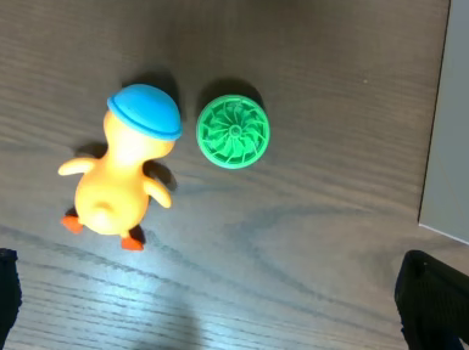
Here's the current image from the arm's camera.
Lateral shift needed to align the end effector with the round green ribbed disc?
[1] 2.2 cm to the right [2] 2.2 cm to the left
[1] 2.2 cm to the right
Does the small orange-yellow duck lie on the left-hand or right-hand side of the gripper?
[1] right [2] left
[2] left
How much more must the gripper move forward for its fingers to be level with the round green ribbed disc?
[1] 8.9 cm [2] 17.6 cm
[2] 17.6 cm
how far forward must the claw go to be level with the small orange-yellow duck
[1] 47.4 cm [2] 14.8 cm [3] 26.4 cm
[2] 14.8 cm
